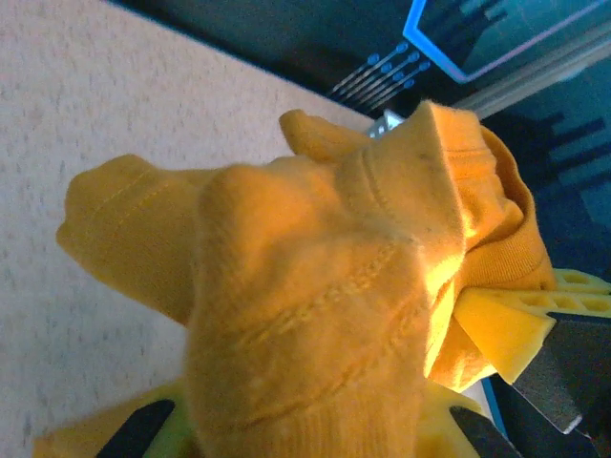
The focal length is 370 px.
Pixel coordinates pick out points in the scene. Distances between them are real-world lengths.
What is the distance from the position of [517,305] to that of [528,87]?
65.1cm

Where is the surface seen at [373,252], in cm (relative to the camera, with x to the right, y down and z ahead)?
(1.3, 0.4, 6.9)

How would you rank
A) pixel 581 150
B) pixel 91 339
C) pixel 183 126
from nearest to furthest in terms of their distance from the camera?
pixel 91 339 → pixel 183 126 → pixel 581 150

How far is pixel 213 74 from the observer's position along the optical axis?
0.414 meters

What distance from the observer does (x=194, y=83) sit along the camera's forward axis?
1.275ft

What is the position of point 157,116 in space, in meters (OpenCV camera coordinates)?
(-0.137, -0.103, 0.341)

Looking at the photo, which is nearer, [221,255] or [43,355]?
[221,255]

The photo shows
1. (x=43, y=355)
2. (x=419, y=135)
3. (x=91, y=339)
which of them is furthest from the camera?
(x=91, y=339)

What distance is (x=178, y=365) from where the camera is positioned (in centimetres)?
28.2

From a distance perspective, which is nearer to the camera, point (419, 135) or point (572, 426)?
point (419, 135)

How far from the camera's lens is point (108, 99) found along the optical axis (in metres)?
0.312

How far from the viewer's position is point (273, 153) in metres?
0.445

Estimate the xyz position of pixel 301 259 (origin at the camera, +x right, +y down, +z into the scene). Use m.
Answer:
(-0.001, 0.005, 0.065)

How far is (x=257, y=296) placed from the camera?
0.203ft

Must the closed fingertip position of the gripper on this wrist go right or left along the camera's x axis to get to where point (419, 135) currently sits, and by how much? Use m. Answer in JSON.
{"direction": "right", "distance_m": 0.027}

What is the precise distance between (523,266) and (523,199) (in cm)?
2.8

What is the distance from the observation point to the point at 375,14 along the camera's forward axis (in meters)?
0.467

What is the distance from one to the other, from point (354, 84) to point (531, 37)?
11.21 inches

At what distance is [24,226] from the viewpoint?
0.785 feet

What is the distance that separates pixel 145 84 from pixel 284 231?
13.34 inches

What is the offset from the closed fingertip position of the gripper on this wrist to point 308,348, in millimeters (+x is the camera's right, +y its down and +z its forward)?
(-1, -15, -33)

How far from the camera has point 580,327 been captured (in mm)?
138

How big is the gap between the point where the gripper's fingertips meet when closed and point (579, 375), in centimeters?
12.0

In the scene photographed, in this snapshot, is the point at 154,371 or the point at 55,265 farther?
the point at 154,371

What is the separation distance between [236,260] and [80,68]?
0.326m

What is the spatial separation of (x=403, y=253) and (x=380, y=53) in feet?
1.784

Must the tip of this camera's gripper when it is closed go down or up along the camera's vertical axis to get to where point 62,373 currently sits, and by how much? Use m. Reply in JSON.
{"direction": "down", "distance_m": 0.056}
